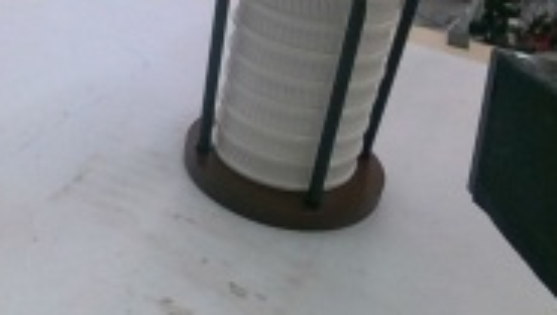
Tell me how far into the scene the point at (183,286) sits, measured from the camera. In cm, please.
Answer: about 27.6 centimeters
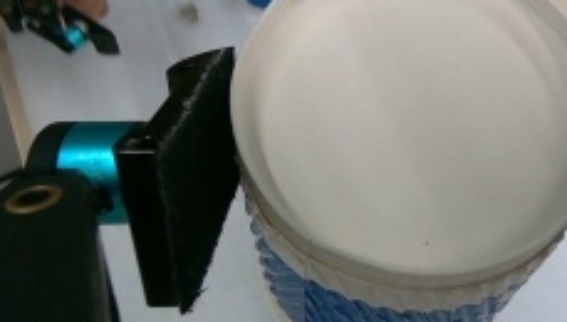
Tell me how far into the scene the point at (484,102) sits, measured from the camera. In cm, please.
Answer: about 8.8 centimeters
